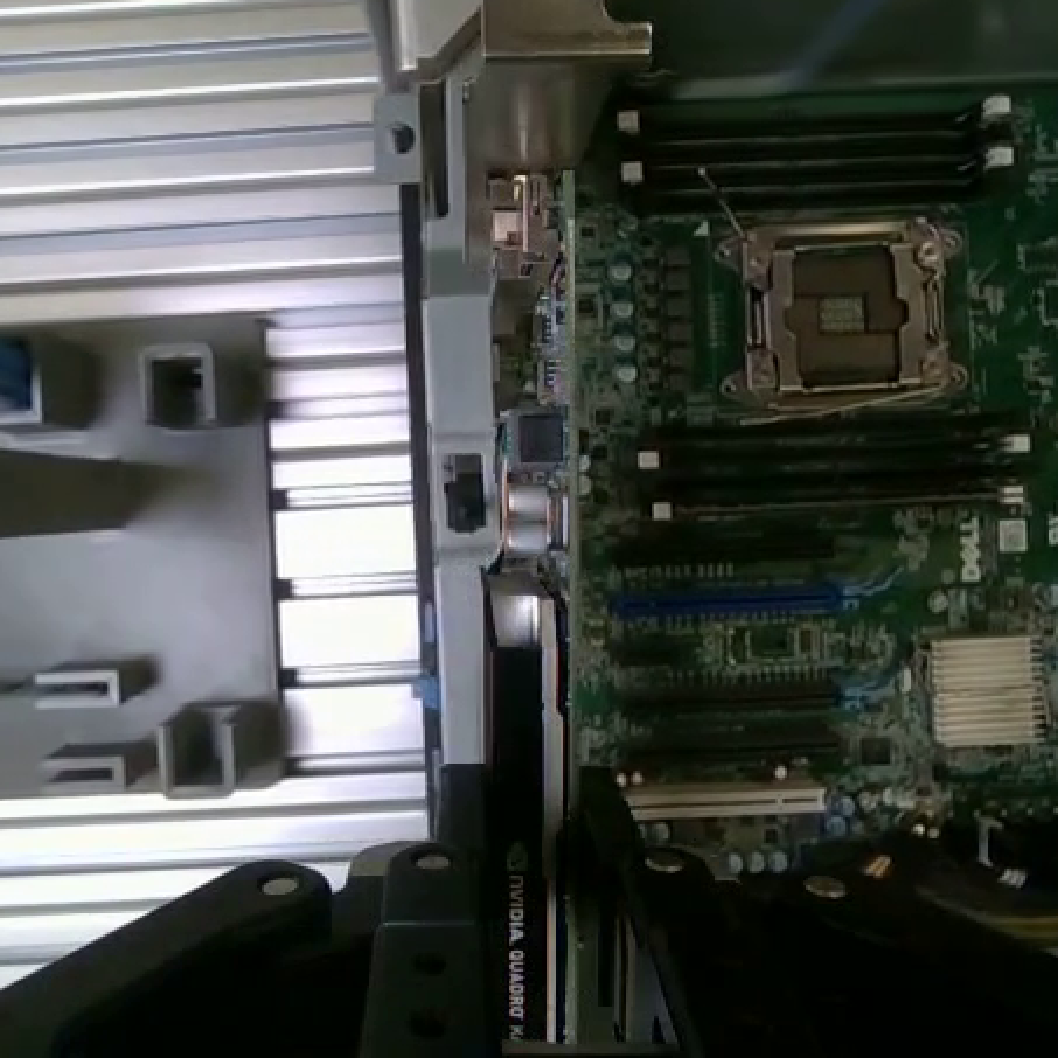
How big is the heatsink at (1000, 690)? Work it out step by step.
Actual span ≈ 4.6 cm
Edge pixels: (933, 694), (1043, 688)
Span in pixels = √((1043 - 933)² + (694 - 688)²) = 110 px
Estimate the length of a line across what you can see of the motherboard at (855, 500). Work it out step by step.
Actual span ≈ 30.2 cm
Edge pixels: (845, 98), (865, 831)
Span in pixels = √((865 - 845)² + (831 - 98)²) = 733 px
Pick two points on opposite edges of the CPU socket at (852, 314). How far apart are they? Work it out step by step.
Actual span ≈ 7.9 cm
Edge pixels: (748, 318), (942, 311)
Span in pixels = √((942 - 748)² + (318 - 311)²) = 194 px
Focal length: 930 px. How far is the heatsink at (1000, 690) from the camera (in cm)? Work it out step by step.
Depth = focal length · actual span / span in pixels = 930 · 4.6 / 110 = 38.9 cm
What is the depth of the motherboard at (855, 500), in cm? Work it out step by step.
Depth = focal length · actual span / span in pixels = 930 · 30.2 / 733 = 38.3 cm
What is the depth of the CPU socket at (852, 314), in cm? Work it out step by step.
Depth = focal length · actual span / span in pixels = 930 · 7.9 / 194 = 37.9 cm
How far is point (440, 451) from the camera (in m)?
0.23
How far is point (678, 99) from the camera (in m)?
0.38
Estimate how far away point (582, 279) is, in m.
0.38
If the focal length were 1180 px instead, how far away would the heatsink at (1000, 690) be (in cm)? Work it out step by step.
Depth = focal length · actual span / span in pixels = 1180 · 4.6 / 110 = 49.3 cm
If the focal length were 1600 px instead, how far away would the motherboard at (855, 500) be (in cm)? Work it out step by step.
Depth = focal length · actual span / span in pixels = 1600 · 30.2 / 733 = 65.9 cm
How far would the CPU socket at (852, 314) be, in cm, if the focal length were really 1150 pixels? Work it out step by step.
Depth = focal length · actual span / span in pixels = 1150 · 7.9 / 194 = 46.8 cm
